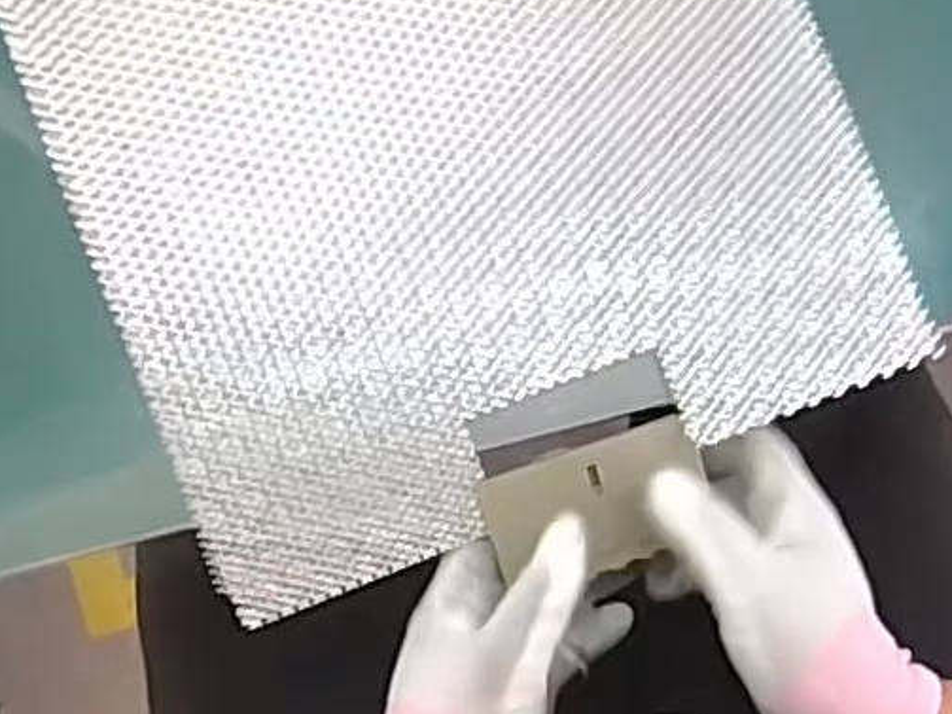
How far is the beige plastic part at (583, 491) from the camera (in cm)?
42.4
